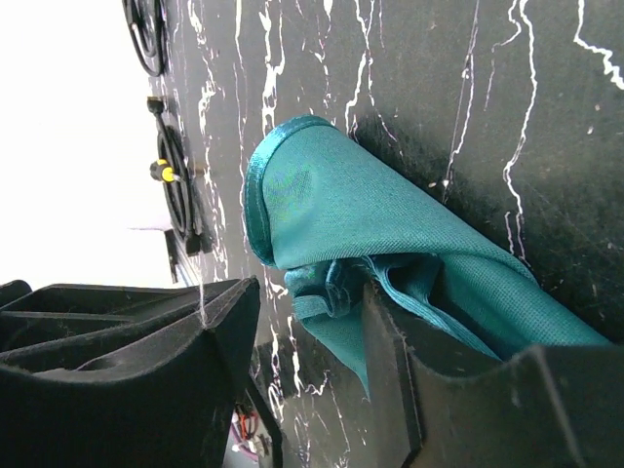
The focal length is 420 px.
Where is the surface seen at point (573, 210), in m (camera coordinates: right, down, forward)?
(0.053, -0.005, 0.084)

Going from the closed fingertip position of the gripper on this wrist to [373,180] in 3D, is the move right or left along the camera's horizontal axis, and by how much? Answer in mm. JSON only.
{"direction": "right", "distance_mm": 20}

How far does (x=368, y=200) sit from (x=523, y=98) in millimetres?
46

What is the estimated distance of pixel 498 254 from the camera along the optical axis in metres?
0.10

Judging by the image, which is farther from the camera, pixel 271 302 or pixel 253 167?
pixel 271 302

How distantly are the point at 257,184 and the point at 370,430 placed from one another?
12.0 cm

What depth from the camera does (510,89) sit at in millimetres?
91

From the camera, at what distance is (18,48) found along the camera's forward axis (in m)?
0.47

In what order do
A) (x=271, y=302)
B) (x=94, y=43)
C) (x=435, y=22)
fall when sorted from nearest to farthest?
1. (x=435, y=22)
2. (x=271, y=302)
3. (x=94, y=43)

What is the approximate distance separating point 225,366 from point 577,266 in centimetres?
8.5

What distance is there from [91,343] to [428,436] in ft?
0.33

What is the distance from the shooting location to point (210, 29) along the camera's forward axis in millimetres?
269

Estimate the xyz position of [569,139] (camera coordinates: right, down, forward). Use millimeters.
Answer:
(51, -19, 82)

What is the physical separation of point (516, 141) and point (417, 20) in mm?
44

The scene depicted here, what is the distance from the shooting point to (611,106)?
7.4 centimetres

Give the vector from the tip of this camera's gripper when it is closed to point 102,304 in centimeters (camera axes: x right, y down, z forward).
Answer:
(-7.7, 0.8, 1.3)

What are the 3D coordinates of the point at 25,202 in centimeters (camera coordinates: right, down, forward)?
(-35.2, -3.9, 53.0)

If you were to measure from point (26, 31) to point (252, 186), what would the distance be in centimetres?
46.7

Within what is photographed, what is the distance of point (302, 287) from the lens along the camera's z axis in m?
0.14

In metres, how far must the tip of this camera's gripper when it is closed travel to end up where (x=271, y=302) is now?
0.13

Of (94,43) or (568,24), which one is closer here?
(568,24)

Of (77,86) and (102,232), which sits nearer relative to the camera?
(77,86)

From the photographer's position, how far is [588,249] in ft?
0.27

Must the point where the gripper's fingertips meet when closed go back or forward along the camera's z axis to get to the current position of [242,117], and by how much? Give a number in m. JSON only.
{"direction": "forward", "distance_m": 0.101}

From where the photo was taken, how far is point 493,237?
0.339 ft

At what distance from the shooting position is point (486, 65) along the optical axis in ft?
0.31

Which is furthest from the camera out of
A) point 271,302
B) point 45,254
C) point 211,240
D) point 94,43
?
point 45,254
